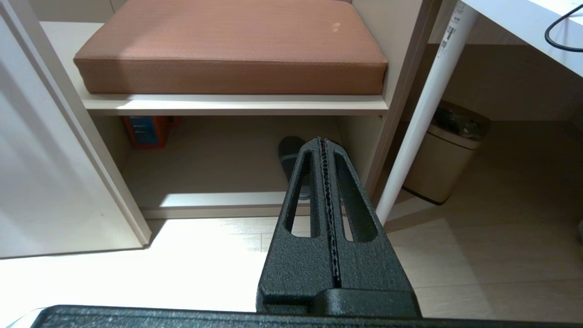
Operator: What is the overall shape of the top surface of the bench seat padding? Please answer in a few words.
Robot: Roughly rectangular
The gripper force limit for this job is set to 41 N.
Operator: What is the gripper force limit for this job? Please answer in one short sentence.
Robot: The gripper force limit is 41 N.
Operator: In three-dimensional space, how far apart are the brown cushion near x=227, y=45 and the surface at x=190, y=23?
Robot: 16.7cm
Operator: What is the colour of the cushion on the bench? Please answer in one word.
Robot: Brown
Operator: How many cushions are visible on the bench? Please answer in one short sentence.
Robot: There is one cushion on the bench.
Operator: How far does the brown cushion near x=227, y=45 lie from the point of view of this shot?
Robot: 68.0cm
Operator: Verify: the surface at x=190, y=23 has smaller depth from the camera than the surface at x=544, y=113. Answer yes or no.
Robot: Yes
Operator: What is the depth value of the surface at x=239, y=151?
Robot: 108.8cm
